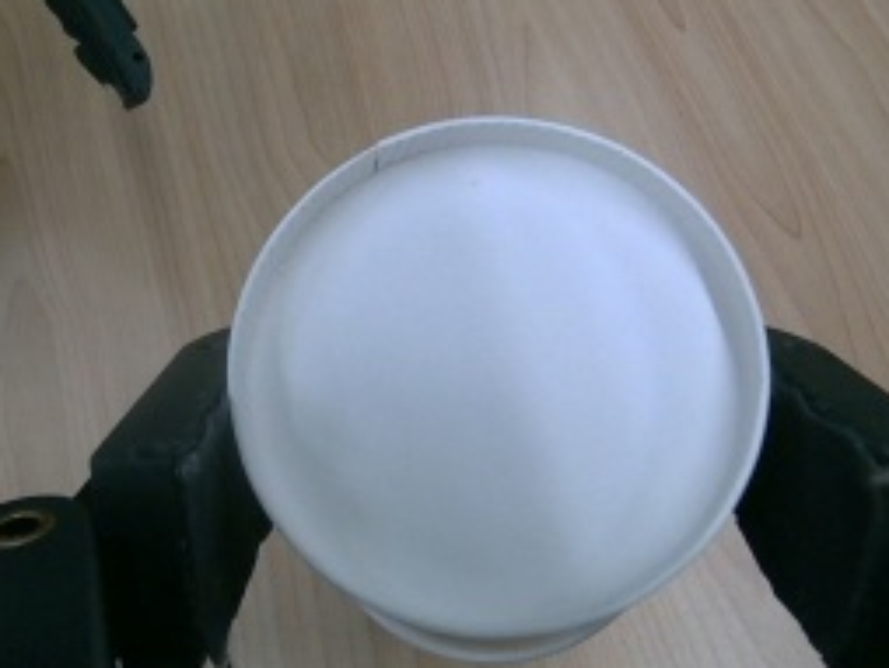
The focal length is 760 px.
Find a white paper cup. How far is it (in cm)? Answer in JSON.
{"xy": [498, 354], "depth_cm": 8.1}
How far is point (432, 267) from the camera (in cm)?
8.4
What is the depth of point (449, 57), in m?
0.311
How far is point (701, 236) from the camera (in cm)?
8.4
